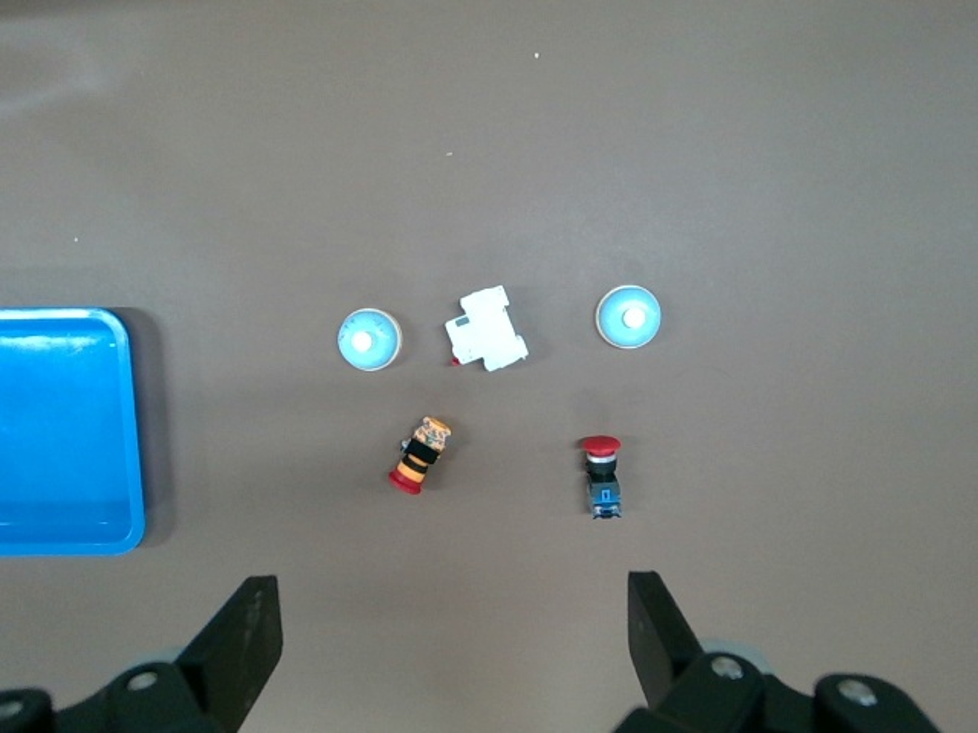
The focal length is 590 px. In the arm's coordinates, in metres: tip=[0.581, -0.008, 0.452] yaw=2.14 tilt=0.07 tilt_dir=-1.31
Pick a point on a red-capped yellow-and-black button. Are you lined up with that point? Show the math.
Red-capped yellow-and-black button: at (419, 455)
Spot straight below the gripper: (507, 385)
Offset right in the picture ~ -0.089 m
Offset up in the picture ~ -0.069 m
Picture right, in the arm's axes = (cos(yaw), sin(yaw)) = (cos(2.14), sin(2.14)) = (-0.539, 0.842)
Picture up, in the arm's axes = (-sin(yaw), cos(yaw)) = (-0.842, -0.539)
Move = offset right * picture right + offset up * picture up = -0.089 * (-0.539, 0.842) + (-0.069) * (-0.842, -0.539) = (0.106, -0.038) m
Target = tip + move = (0.581, -0.008) + (0.106, -0.038) = (0.687, -0.046) m
Length of the move = sqrt(0.106**2 + (-0.038)**2) = 0.113 m
Lined up (within 0.02 m)? 0.113 >= 0.02, so no
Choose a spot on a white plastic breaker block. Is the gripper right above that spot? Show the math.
White plastic breaker block: at (486, 330)
Spot straight below the gripper: (507, 385)
Offset right in the picture ~ -0.019 m
Offset up in the picture ~ 0.057 m
Picture right, in the arm's axes = (cos(yaw), sin(yaw)) = (cos(2.14), sin(2.14)) = (-0.539, 0.842)
Picture up, in the arm's axes = (-sin(yaw), cos(yaw)) = (-0.842, -0.539)
Move = offset right * picture right + offset up * picture up = -0.019 * (-0.539, 0.842) + 0.057 * (-0.842, -0.539) = (-0.038, -0.047) m
Target = tip + move = (0.581, -0.008) + (-0.038, -0.047) = (0.543, -0.055) m
Length of the move = sqrt((-0.038)**2 + (-0.047)**2) = 0.060 m
Lined up (within 0.02 m)? 0.060 >= 0.02, so no
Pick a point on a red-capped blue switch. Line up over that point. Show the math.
Red-capped blue switch: at (602, 475)
Spot straight below the gripper: (507, 385)
Offset right in the picture ~ 0.095 m
Offset up in the picture ~ -0.088 m
Picture right, in the arm's axes = (cos(yaw), sin(yaw)) = (cos(2.14), sin(2.14)) = (-0.539, 0.842)
Picture up, in the arm's axes = (-sin(yaw), cos(yaw)) = (-0.842, -0.539)
Move = offset right * picture right + offset up * picture up = 0.095 * (-0.539, 0.842) + (-0.088) * (-0.842, -0.539) = (0.023, 0.127) m
Target = tip + move = (0.581, -0.008) + (0.023, 0.127) = (0.604, 0.119) m
Length of the move = sqrt(0.023**2 + 0.127**2) = 0.129 m
Lined up before moving (within 0.02 m)? 0.129 >= 0.02, so no
